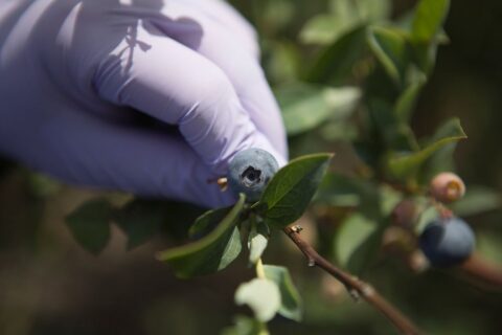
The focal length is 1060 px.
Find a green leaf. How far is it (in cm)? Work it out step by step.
Position in the image: (208, 248)
Edges: (175, 272), (244, 202)
Size in the image = √((244 - 175)² + (272 - 202)²) = 98 px
Real size ≈ 2.4 cm
Distance from the camera = focal length · real size / size in the image = 1060 · 2.4 / 98 = 26.0 cm
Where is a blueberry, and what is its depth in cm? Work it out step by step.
Position in the image: (447, 242)
Edges: (420, 247), (474, 237)
Size in the image = √((474 - 420)² + (247 - 237)²) = 55 px
Real size ≈ 1.6 cm
Distance from the camera = focal length · real size / size in the image = 1060 · 1.6 / 55 = 30.8 cm
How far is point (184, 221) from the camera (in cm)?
33.6
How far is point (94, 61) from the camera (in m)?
0.290
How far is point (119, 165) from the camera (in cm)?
31.4
